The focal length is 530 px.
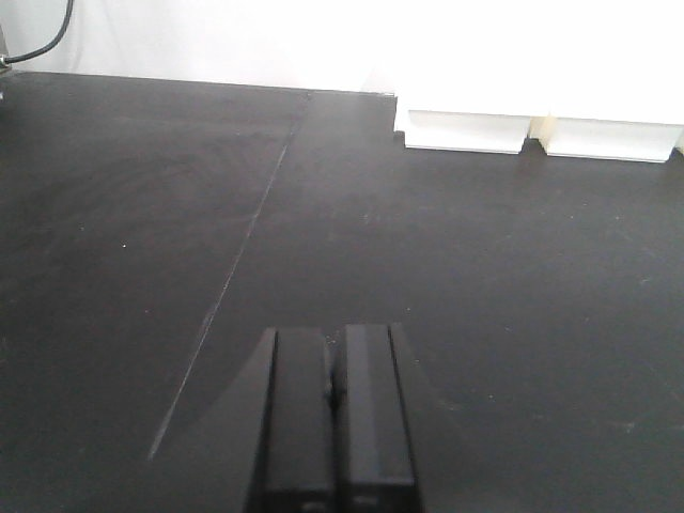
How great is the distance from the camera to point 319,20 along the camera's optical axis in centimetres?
74.7

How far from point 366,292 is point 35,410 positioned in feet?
0.697

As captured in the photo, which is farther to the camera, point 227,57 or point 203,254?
point 227,57

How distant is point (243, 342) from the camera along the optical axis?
0.333 metres

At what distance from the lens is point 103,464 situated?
0.260m

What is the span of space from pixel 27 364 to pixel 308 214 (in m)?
0.242

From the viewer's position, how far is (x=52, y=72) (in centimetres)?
81.3

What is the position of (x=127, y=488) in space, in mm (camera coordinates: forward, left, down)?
(64, 24, 31)

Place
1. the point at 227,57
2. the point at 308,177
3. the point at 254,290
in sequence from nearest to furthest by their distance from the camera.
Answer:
the point at 254,290
the point at 308,177
the point at 227,57

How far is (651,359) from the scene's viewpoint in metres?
0.333

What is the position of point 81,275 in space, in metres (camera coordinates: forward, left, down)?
(0.386, 0.181, 0.031)

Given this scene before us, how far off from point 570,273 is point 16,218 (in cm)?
45.3

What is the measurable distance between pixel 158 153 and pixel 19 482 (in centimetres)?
38.4

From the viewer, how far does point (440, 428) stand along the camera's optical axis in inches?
3.03

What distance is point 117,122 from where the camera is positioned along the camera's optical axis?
25.38 inches

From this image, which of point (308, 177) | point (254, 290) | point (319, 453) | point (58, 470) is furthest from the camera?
point (308, 177)

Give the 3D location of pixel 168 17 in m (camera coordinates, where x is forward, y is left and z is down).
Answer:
(0.765, 0.233, -0.310)

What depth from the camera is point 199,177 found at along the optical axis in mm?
524

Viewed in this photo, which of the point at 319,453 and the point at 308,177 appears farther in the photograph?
the point at 308,177

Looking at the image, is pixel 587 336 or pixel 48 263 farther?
pixel 48 263

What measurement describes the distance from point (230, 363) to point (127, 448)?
0.234 feet

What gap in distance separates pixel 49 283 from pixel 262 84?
50.6cm

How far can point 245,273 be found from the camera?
1.290 ft
